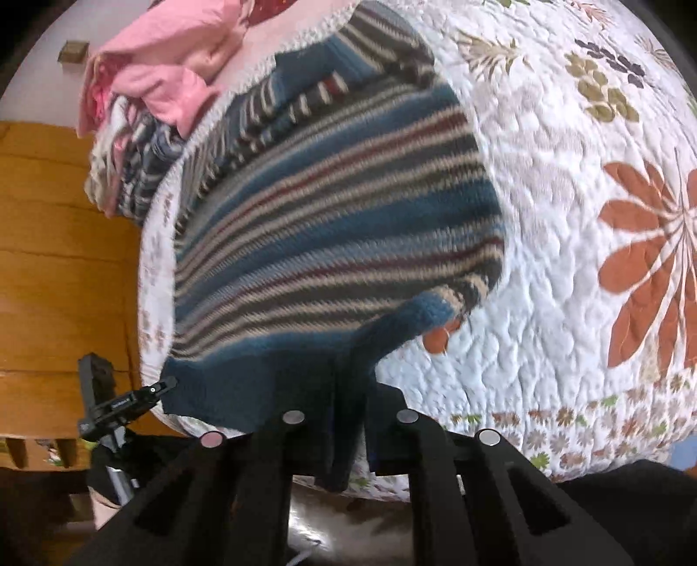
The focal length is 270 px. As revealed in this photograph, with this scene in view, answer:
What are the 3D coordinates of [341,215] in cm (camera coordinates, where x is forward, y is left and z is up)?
(22.4, 0.6, 7.0)

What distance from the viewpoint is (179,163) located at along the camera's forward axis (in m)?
0.538

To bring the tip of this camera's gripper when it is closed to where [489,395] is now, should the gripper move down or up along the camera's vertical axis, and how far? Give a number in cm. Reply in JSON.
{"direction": "down", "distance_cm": 2.9}

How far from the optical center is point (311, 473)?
0.065 meters

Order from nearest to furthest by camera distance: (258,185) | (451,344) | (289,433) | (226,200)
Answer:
(289,433) < (451,344) < (258,185) < (226,200)

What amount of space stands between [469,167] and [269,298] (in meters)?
0.219

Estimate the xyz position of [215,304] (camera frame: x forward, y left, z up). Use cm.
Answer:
(33.1, 18.0, -1.1)

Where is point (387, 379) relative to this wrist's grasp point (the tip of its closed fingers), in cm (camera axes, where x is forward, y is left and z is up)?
(6.9, -2.9, -2.8)

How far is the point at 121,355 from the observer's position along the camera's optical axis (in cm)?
128.8

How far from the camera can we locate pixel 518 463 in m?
0.051

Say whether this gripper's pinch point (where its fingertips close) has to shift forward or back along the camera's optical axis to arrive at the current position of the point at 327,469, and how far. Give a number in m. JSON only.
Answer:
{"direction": "back", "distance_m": 0.064}

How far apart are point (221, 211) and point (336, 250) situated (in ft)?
0.748

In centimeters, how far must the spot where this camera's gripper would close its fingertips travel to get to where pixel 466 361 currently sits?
8.7

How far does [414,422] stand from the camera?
0.243 ft

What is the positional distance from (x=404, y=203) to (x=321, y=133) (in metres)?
0.138

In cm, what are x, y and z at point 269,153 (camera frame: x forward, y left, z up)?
(29.1, 9.9, 18.0)

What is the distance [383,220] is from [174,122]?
70.3 cm

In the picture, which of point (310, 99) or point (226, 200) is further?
point (226, 200)

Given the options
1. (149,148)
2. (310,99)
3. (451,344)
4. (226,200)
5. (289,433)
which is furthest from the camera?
(149,148)

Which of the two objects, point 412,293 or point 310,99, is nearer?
point 412,293

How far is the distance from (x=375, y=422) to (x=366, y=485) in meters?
0.170

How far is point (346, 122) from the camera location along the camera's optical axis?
0.229m

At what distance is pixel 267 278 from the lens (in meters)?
0.272

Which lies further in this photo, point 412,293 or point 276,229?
point 276,229

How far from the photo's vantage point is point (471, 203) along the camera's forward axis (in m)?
0.160

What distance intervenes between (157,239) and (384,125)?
2.171ft

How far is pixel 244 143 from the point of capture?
0.987ft
